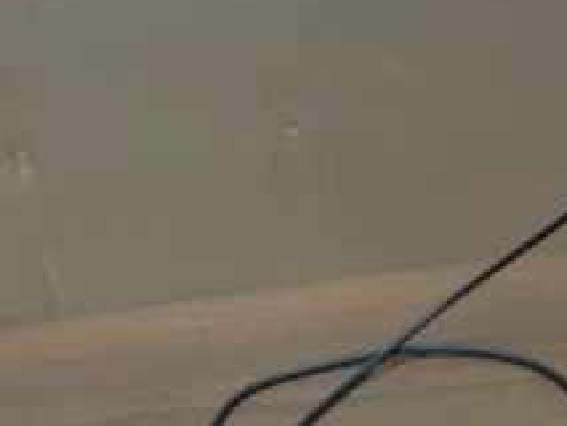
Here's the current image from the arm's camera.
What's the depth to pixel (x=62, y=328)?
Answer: Estimated at 61.6 centimeters.
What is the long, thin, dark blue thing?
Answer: A cable or cord
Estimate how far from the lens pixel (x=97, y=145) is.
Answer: The camera is 60.0 centimeters from pixel (x=97, y=145).
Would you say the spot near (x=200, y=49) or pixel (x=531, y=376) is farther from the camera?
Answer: I think the spot near (x=200, y=49).
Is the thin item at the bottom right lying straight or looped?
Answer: Looped, crossing over itself
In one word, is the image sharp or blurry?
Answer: Blurry
